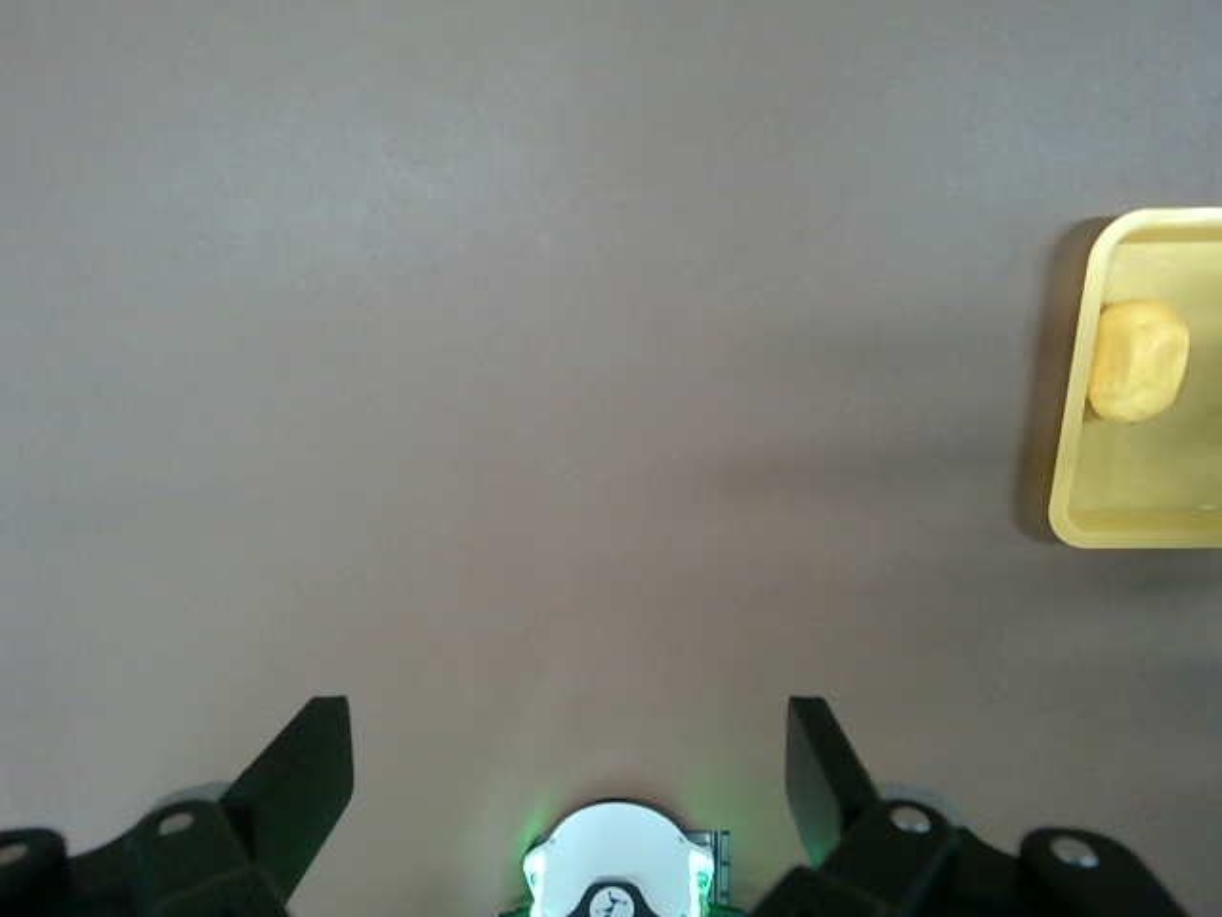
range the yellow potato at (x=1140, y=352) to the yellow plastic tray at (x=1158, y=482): 135 mm
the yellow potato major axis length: 88 mm
